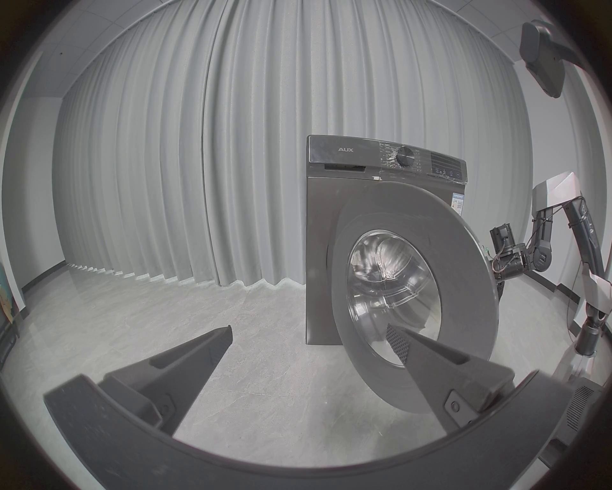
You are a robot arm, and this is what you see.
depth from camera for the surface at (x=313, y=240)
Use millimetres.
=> 525
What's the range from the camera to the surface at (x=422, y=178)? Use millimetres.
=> 440
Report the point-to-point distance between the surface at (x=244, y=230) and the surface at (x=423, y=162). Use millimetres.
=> 995
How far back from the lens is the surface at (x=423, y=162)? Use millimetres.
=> 425
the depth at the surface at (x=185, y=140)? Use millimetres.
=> 804
